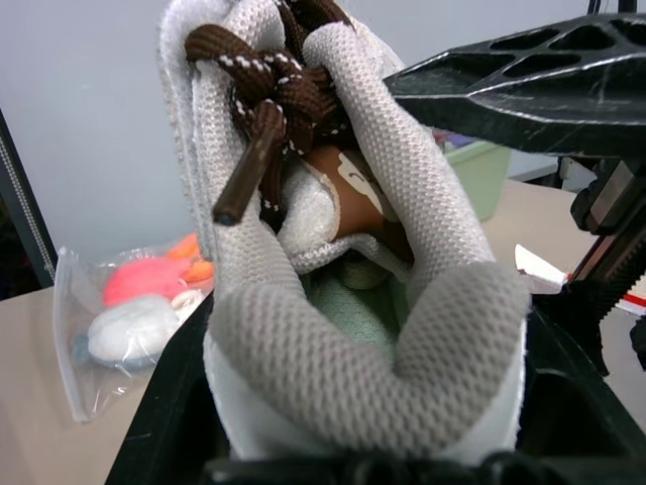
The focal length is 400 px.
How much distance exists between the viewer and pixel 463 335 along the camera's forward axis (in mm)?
56

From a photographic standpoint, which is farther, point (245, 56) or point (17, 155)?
point (17, 155)

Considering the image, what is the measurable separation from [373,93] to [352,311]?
42 mm

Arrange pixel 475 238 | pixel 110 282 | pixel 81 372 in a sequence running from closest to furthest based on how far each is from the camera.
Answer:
pixel 475 238 < pixel 81 372 < pixel 110 282

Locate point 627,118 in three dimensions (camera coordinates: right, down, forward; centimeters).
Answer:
(4.9, -2.0, 6.3)

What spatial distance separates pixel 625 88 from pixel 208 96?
0.227 feet

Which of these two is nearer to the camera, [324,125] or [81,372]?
[324,125]

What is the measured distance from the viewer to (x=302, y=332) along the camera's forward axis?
5.9 centimetres

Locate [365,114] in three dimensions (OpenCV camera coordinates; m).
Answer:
(0.008, -0.022, 0.068)

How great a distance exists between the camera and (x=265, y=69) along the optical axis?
66mm

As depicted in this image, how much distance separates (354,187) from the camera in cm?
7.0

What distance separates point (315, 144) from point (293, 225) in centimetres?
1.6

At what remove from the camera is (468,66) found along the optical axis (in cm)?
7.9

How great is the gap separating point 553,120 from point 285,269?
50 millimetres

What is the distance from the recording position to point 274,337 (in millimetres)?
58

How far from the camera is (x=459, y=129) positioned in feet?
0.238

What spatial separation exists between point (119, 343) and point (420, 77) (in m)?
0.372

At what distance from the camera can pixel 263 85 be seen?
0.066m

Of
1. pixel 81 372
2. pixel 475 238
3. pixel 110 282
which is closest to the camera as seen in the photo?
pixel 475 238

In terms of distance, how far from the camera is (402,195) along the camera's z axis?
65mm

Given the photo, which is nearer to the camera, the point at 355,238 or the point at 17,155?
the point at 355,238

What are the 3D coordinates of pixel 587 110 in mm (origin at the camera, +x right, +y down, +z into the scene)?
(44, -22, 65)
